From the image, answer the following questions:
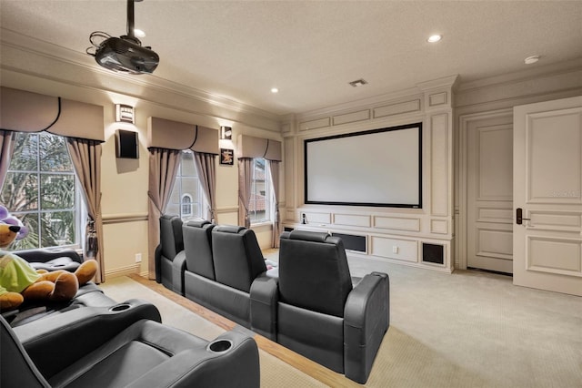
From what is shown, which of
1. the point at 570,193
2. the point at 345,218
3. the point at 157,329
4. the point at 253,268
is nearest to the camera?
the point at 157,329

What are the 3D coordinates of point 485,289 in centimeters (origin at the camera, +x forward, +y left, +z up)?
(345, -239, -117)

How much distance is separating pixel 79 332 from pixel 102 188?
2717 mm

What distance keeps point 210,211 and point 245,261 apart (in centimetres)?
257

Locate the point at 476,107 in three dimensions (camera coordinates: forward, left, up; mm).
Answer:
(4105, -2724, 1272)

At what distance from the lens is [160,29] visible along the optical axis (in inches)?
106

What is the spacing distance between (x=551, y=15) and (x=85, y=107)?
15.7 feet

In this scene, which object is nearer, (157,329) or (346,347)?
(157,329)

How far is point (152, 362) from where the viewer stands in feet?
3.74

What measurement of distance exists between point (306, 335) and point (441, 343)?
118 centimetres

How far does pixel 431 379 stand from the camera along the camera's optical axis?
186 cm

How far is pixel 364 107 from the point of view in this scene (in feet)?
16.4

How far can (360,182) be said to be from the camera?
201 inches

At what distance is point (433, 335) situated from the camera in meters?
2.40

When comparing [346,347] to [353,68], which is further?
[353,68]

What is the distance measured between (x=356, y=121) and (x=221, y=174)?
8.55 ft

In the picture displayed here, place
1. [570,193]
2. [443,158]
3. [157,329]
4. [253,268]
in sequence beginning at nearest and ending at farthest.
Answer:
[157,329] → [253,268] → [570,193] → [443,158]

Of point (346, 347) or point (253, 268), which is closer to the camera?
point (346, 347)

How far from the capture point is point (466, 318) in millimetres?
2699

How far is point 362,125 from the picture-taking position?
5035 mm

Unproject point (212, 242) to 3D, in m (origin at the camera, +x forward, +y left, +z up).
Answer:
(2.52, 0.71, -0.44)

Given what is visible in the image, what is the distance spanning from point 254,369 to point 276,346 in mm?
896

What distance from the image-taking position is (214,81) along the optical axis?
4043 millimetres
